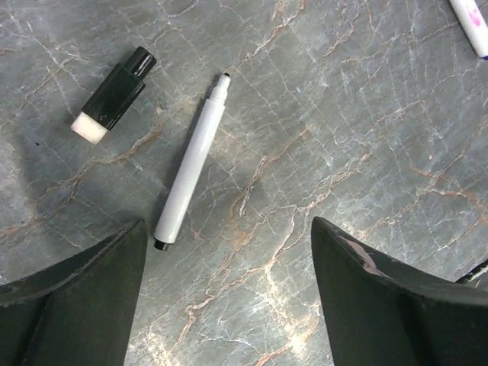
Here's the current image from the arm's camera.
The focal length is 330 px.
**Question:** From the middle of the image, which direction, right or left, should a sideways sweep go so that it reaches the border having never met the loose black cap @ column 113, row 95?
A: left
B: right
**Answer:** B

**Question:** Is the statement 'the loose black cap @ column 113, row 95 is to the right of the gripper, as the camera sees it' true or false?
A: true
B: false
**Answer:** B

